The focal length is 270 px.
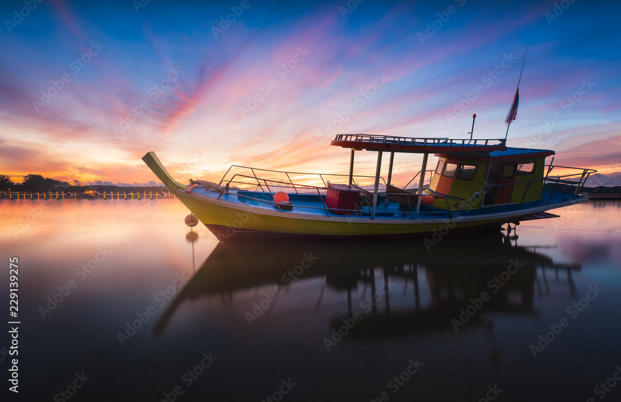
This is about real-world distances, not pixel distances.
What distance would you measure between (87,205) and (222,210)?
31.7 m

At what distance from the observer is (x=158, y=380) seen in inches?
141

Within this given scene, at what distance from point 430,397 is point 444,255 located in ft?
24.0

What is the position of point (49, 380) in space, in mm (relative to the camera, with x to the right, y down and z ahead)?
(-3515, 2420, 3621)

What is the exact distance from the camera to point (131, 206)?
2905cm

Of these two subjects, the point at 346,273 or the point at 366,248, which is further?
the point at 366,248

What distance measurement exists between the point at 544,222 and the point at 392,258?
53.8ft

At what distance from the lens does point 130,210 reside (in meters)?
25.0

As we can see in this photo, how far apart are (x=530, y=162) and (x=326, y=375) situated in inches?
503

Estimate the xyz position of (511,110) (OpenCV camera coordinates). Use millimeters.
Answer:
(9441, -4275, 12641)

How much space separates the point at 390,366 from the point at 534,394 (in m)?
1.73

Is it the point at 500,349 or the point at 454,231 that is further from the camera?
the point at 454,231

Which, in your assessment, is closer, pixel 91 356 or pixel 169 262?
pixel 91 356

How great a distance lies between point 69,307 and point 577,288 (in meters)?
12.3

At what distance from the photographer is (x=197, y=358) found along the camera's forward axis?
13.2 feet

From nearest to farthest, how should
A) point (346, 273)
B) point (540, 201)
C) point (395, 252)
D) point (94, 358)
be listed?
point (94, 358)
point (346, 273)
point (395, 252)
point (540, 201)

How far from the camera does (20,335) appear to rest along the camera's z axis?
15.5ft

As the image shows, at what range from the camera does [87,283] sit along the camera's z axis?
7172 millimetres

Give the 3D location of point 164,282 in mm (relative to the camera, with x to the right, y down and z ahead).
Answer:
(-3976, 2229, 7344)

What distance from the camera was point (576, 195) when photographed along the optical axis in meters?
12.1

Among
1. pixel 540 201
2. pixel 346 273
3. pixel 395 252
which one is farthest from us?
pixel 540 201

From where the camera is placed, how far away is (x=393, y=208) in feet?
39.3

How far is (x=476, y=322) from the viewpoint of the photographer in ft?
16.8
